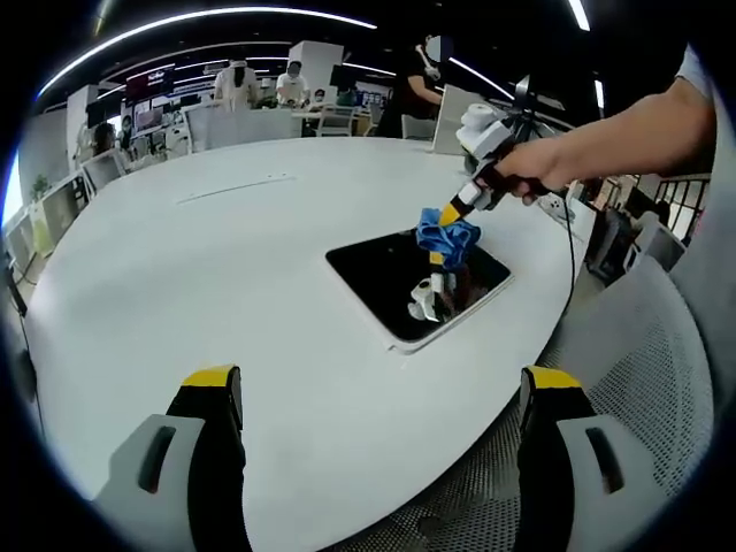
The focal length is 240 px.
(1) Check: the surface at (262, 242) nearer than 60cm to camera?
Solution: Yep
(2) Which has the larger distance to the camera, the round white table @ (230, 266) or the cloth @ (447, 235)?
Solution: cloth
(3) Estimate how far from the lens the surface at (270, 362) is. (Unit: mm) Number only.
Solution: 192
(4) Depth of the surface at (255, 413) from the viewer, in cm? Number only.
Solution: 15.4
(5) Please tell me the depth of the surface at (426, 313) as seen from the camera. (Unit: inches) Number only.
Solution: 10.2
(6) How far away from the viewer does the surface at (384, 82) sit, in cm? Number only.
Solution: 349.1
